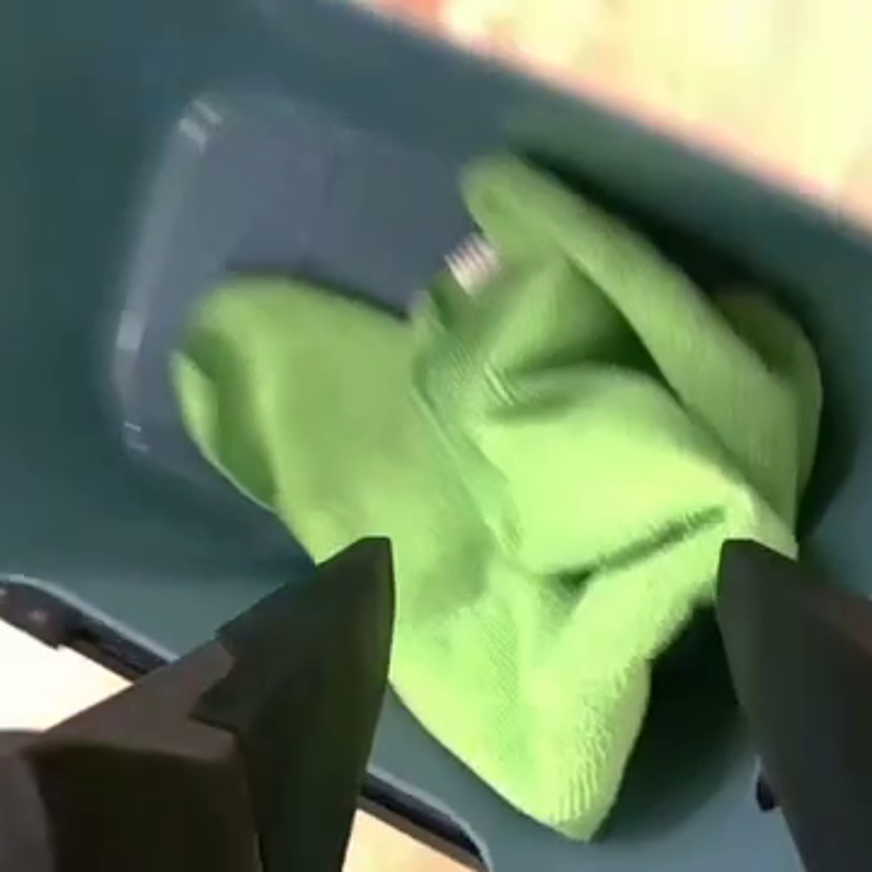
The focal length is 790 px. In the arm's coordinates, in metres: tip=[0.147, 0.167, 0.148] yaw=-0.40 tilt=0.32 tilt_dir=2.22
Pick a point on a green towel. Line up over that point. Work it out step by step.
Green towel: at (594, 485)
Going straight down, the gripper lands at: (628, 467)
Error right in the picture ≈ -0.008 m
Error up in the picture ≈ -0.005 m
Picture right, in the arm's axes = (cos(yaw), sin(yaw)) = (cos(-0.40), sin(-0.40)) = (0.921, -0.389)
Picture up, in the arm's axes = (-sin(yaw), cos(yaw)) = (0.389, 0.921)
Move = error right · picture right + error up · picture up = -0.008 · (0.921, -0.389) + (-0.005) · (0.389, 0.921) = (-0.009, -0.001) m
Target = tip + move = (0.147, 0.167) + (-0.009, -0.001) = (0.138, 0.166) m
Length of the move = √((-0.009)² + (-0.001)²) = 0.009 m
Lined up to begin with (within 0.02 m)? 0.009 < 0.02, so yes
